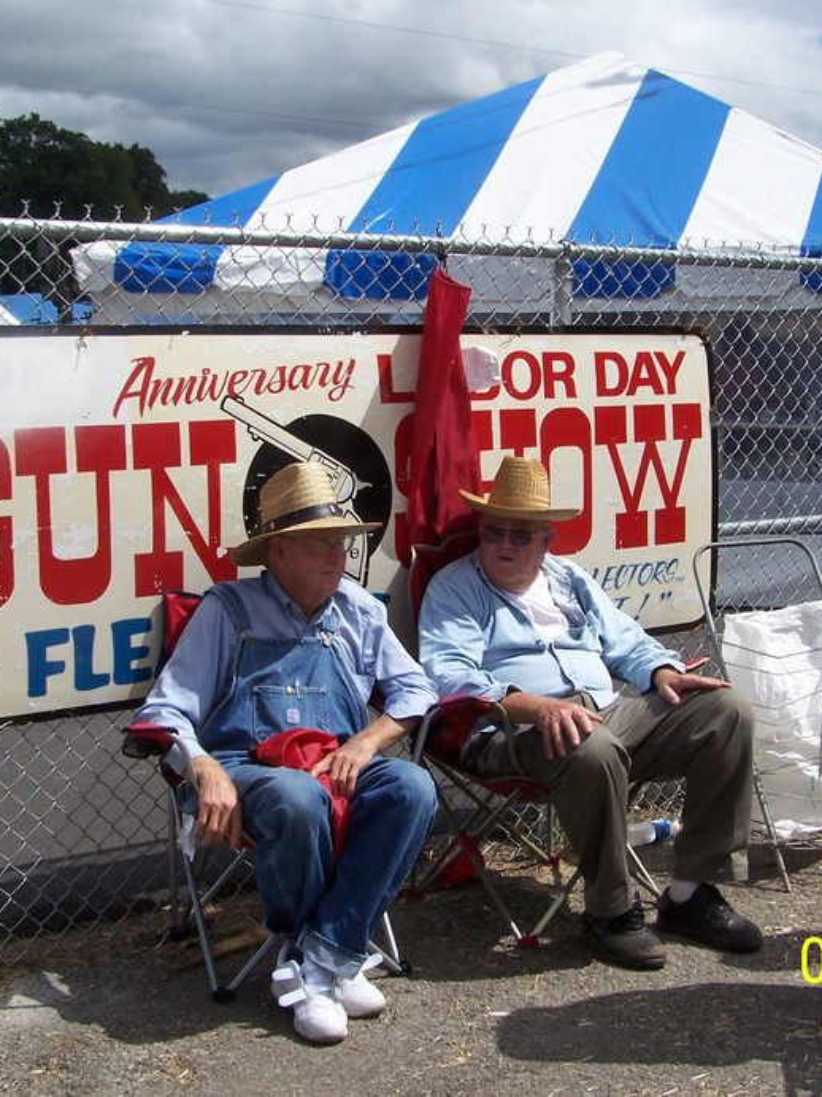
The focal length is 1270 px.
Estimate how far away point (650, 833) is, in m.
4.367
